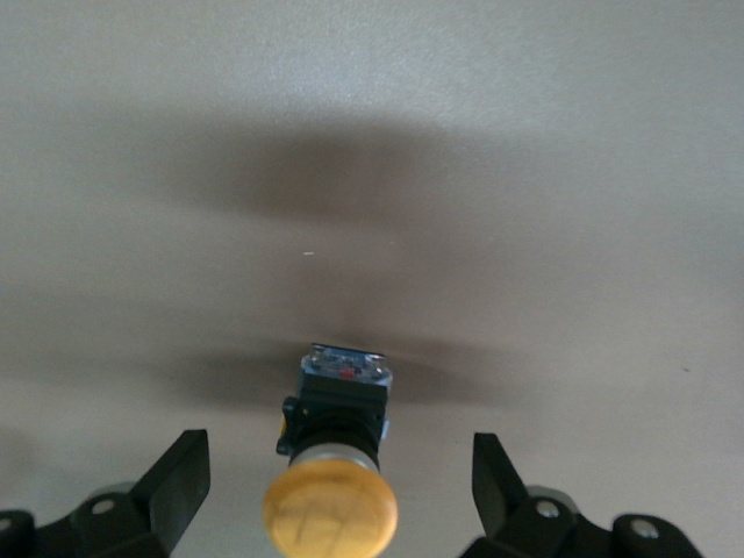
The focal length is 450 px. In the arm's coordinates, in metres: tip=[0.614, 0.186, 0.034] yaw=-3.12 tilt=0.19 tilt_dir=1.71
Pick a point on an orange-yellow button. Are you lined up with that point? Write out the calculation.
Orange-yellow button: at (329, 508)
Spot straight below the gripper: (345, 444)
Offset right in the image ≈ -0.003 m
Offset up in the image ≈ 0.011 m, ignoring height (the point only appears below the landing spot because of the viewpoint)
Image right, in the arm's axes = (cos(yaw), sin(yaw)) = (cos(-3.12), sin(-3.12)) = (-1.000, -0.022)
Image up, in the arm's axes = (-sin(yaw), cos(yaw)) = (0.022, -1.000)
Move = offset right × image right + offset up × image up = -0.003 × (-1.000, -0.022) + 0.011 × (0.022, -1.000) = (0.003, -0.011) m
Target = tip + move = (0.614, 0.186) + (0.003, -0.011) = (0.617, 0.175) m
Length of the move = √(0.003² + (-0.011)²) = 0.011 m
Lined up (within 0.02 m)? 0.011 < 0.02, so yes
